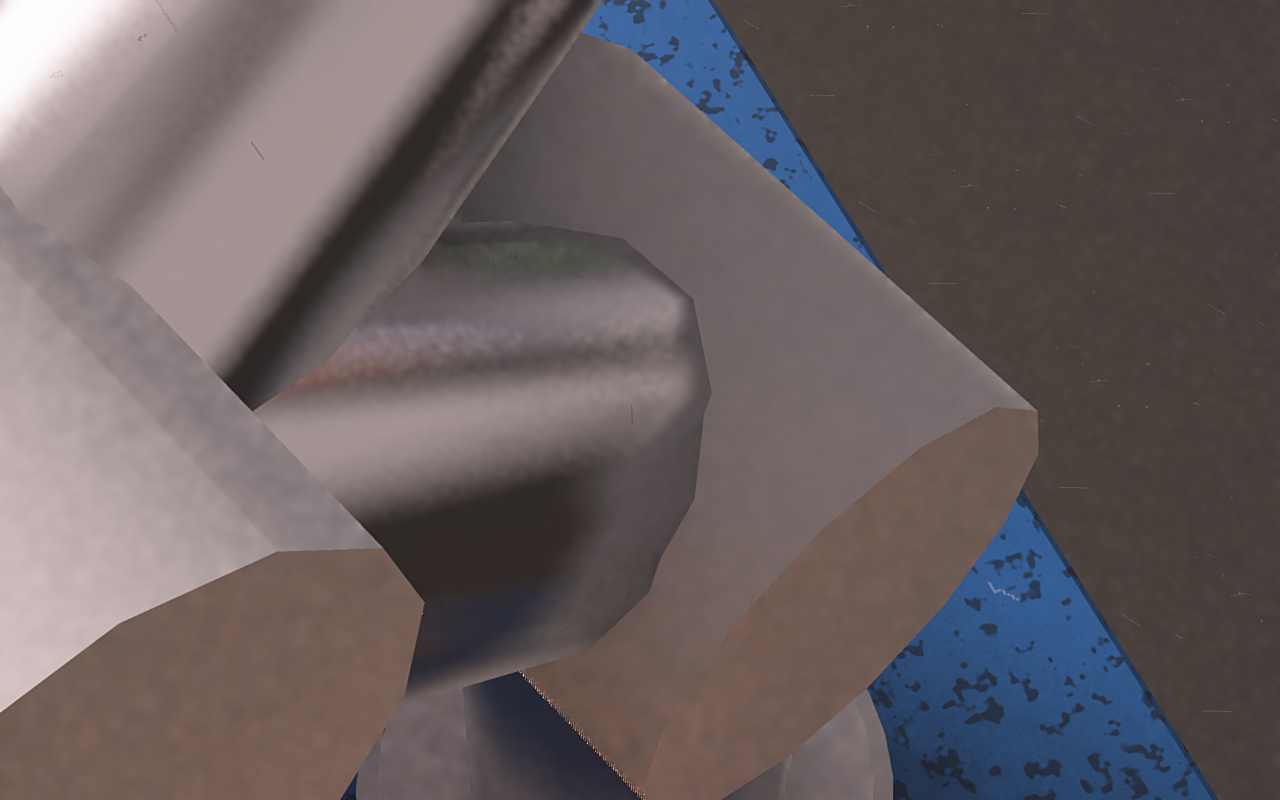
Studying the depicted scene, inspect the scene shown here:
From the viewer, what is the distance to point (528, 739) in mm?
414

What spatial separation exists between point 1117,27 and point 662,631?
148.4cm

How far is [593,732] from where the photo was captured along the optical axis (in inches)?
13.78

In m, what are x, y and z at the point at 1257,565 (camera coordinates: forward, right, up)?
(1.563, 0.357, -0.096)

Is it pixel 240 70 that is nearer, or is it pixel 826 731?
pixel 240 70

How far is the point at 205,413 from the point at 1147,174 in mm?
1513

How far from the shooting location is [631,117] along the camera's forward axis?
362mm

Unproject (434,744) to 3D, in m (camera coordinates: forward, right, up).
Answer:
(0.487, -0.037, -0.062)

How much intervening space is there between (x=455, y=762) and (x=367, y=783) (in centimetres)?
1.6

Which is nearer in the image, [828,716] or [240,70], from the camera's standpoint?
[240,70]

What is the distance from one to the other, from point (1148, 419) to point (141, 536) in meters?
1.43

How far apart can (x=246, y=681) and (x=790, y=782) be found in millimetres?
259

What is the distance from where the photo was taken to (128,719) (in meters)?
0.23

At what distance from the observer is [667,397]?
1.072 ft

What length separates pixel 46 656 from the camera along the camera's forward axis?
0.691ft

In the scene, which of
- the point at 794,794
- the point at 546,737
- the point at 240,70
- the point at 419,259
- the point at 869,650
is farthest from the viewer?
the point at 794,794

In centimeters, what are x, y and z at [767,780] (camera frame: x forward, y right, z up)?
(44.2, 2.1, -6.2)

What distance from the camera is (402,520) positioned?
0.28m

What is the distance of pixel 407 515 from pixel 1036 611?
0.923 feet

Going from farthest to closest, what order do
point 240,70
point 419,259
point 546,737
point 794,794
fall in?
1. point 794,794
2. point 546,737
3. point 419,259
4. point 240,70

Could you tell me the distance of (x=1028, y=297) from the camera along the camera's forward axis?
1652 millimetres

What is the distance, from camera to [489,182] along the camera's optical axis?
351 millimetres
